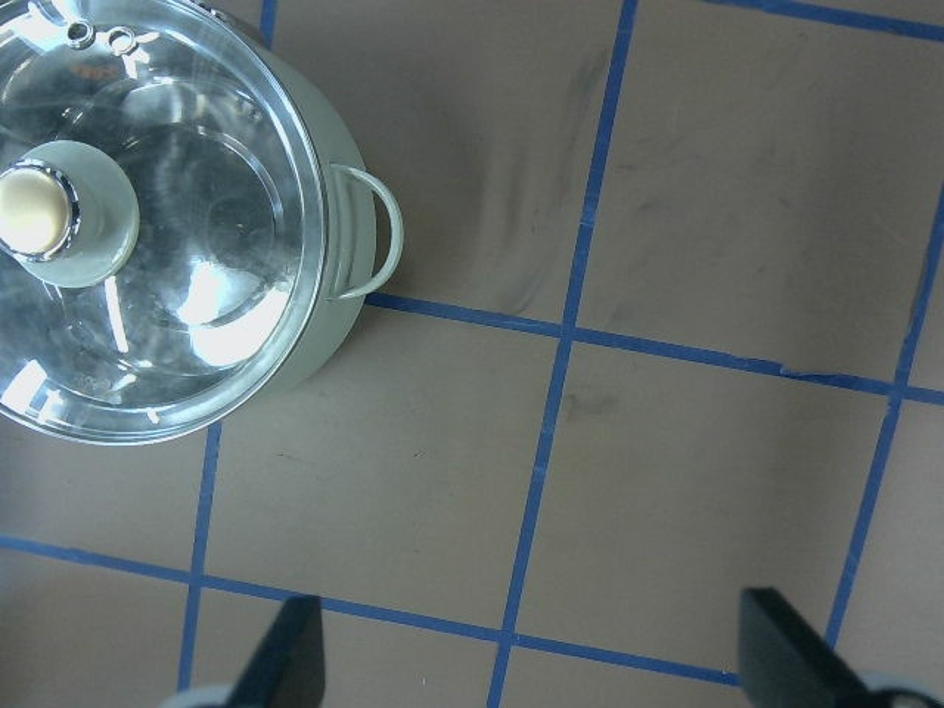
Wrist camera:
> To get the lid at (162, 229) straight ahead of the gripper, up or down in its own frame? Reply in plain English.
In the end effector's frame, the vertical direction toward the lid at (162, 229) is up.
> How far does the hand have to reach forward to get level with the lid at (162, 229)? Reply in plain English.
In the gripper's forward direction, the gap from the tips to the lid at (162, 229) measures 21.3 centimeters.
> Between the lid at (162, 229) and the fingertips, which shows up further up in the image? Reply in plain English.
In the image, the lid at (162, 229) appears further up.
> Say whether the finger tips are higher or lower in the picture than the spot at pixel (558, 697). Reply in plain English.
In the picture, the finger tips appear higher than the spot at pixel (558, 697).
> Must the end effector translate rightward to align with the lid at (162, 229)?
No
